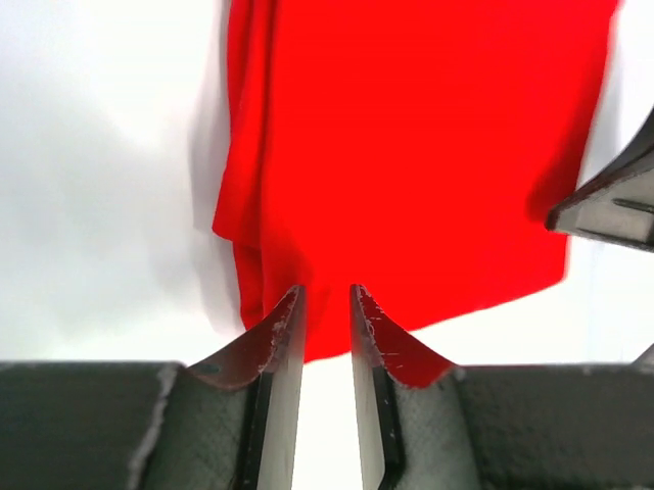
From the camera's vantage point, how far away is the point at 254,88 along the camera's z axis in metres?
0.147

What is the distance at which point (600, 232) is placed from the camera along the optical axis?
0.745ft

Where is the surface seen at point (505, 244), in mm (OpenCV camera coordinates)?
(110, -2, 251)

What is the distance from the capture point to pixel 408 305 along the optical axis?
0.214 meters

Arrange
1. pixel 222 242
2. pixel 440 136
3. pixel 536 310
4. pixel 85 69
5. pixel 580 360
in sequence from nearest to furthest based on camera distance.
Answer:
pixel 85 69
pixel 222 242
pixel 440 136
pixel 536 310
pixel 580 360

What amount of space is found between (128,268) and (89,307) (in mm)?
19

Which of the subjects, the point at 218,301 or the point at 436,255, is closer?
the point at 218,301

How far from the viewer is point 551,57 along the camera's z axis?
240 millimetres

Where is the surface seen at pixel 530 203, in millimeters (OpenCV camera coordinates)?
(130, -29, 258)

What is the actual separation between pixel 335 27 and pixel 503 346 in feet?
0.844

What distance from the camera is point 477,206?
230mm

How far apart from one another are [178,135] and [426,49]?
0.390 feet

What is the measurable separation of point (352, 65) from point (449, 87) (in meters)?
0.059

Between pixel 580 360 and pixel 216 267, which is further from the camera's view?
pixel 580 360

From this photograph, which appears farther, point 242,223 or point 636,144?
point 636,144

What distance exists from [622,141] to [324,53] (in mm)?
334

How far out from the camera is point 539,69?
23.7 centimetres

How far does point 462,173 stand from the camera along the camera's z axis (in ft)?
0.715

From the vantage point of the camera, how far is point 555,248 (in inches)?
11.15

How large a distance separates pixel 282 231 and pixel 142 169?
56mm

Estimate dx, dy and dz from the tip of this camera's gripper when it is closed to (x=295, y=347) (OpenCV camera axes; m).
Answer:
(-0.007, 0.009, -0.043)

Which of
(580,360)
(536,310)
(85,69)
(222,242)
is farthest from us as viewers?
(580,360)

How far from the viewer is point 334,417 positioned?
0.219m

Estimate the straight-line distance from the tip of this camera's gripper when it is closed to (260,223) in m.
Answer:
0.039

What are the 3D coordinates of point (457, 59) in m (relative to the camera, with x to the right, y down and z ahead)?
(0.063, -0.094, 0.197)

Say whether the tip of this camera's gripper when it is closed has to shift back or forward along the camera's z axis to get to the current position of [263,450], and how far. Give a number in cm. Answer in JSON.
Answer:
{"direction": "back", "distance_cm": 8.7}

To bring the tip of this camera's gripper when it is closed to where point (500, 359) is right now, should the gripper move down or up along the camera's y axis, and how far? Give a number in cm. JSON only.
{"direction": "down", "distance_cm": 6.9}
